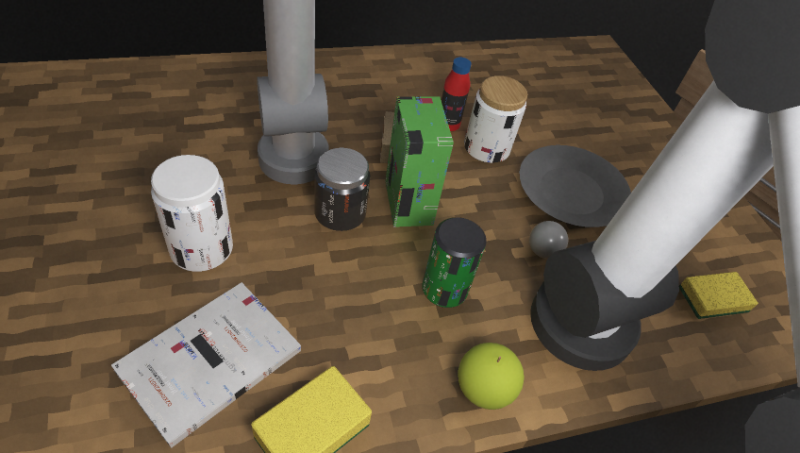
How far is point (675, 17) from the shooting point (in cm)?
301.4

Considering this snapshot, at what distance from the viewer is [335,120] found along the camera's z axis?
104.4cm

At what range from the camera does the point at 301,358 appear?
0.742m

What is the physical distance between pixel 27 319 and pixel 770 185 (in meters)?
1.718

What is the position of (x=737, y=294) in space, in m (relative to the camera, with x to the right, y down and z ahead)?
(0.491, 0.100, 0.857)

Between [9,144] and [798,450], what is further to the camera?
[9,144]

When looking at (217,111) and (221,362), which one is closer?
(221,362)

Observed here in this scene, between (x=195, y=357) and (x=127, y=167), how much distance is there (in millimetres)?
367

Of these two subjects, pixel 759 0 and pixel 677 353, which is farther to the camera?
pixel 677 353

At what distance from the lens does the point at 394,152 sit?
2.830 feet

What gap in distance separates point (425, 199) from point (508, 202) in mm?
174

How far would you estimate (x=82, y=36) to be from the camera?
2346 millimetres

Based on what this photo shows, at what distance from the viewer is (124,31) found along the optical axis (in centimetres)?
239.8

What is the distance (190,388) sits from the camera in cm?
68.6

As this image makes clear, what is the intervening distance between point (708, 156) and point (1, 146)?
0.974 metres

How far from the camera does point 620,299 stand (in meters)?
0.686

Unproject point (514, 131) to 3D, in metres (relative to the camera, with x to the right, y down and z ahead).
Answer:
(0.189, -0.156, 0.972)
